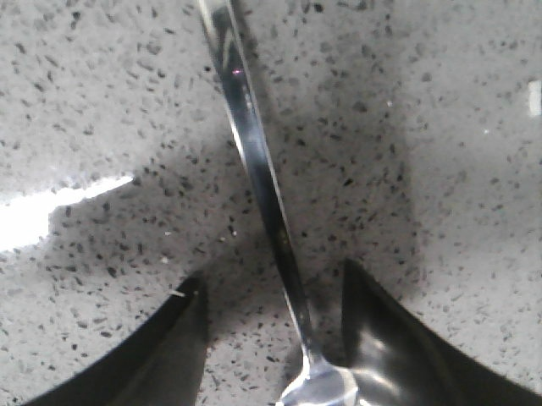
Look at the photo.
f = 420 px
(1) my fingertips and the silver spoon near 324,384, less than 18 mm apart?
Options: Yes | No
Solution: No
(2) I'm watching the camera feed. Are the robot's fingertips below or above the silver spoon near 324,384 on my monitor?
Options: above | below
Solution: above
